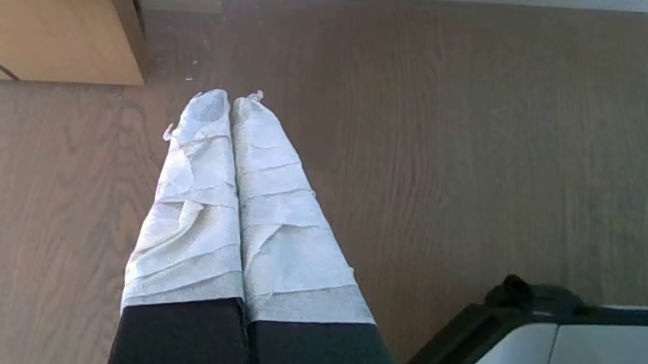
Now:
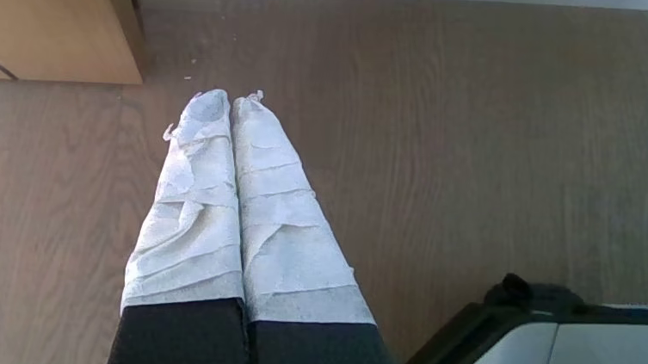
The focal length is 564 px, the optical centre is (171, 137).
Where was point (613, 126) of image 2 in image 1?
[613, 128]
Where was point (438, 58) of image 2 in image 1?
[439, 60]
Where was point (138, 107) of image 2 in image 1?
[138, 108]
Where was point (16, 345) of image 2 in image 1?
[17, 345]
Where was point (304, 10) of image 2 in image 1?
[305, 12]
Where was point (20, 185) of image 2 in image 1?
[21, 185]
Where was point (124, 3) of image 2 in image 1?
[125, 4]
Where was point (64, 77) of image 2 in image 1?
[66, 78]
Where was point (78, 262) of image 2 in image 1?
[79, 263]
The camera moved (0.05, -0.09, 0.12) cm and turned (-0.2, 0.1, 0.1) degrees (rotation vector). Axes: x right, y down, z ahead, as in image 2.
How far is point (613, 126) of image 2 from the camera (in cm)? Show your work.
In image 1: (613, 128)
Lens distortion: small
Corrected for the turn = (613, 128) rotated by (0.2, -0.1, -0.1) degrees = (611, 125)
Disparity in x = 611 - 613 = -2 px, too small to triangulate
Depth ≈ 68.6 cm
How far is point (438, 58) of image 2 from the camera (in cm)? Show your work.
In image 1: (439, 60)
Lens distortion: small
Corrected for the turn = (439, 60) rotated by (0.2, -0.1, -0.1) degrees = (438, 58)
Disparity in x = 438 - 438 = 0 px, too small to triangulate
Depth ≈ 70.7 cm
